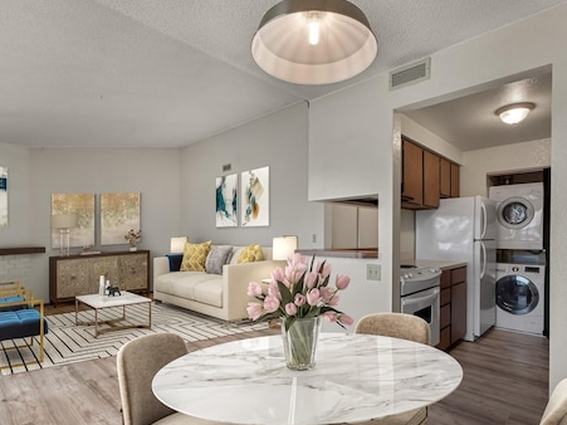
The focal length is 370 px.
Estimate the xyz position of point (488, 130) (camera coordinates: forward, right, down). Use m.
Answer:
(4.23, 2.37, -0.95)

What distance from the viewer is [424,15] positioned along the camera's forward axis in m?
2.12

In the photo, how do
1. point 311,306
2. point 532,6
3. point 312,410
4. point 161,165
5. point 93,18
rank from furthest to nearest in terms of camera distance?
point 161,165, point 93,18, point 532,6, point 311,306, point 312,410

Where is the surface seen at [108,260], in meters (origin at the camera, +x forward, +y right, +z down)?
(6.72, -3.02, 0.86)

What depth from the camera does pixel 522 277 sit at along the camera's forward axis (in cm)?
442

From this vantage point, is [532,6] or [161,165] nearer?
[532,6]

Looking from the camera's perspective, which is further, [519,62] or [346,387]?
[519,62]

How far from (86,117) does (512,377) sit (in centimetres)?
561

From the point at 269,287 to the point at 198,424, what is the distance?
0.67 meters

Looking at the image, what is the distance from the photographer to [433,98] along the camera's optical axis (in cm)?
255

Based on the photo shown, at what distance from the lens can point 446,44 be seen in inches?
94.6

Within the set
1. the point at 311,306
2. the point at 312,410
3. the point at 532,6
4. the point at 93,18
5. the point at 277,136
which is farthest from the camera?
the point at 277,136

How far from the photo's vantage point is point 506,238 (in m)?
4.60

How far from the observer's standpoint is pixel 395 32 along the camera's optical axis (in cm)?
231

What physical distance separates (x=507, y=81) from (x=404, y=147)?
4.97 feet

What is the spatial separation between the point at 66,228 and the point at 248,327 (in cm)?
391

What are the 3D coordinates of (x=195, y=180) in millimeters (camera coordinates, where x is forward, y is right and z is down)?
(7236, -1636, -587)

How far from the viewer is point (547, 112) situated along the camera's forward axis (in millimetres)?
3597

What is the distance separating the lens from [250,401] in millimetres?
1035

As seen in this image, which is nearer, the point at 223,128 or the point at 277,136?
the point at 277,136

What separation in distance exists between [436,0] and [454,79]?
1.87 feet

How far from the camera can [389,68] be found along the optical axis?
2.79 meters

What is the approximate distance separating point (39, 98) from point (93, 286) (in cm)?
338
